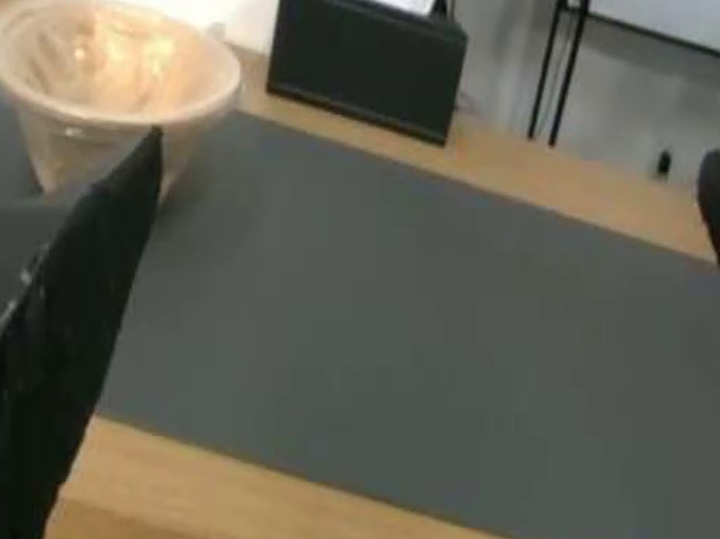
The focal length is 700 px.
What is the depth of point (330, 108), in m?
0.717
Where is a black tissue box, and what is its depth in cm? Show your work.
Pixel: (349, 55)
Opposite edges: (275, 26), (458, 82)
Span in the image = √((458 - 275)² + (82 - 26)²) = 191 px
Actual span ≈ 19.0 cm
Depth = focal length × actual span / span in the image = 700 × 19.0 / 191 = 69.6 cm
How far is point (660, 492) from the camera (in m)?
0.336
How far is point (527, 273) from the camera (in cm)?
51.2
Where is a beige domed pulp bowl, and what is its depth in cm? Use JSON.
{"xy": [91, 73], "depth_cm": 48.9}
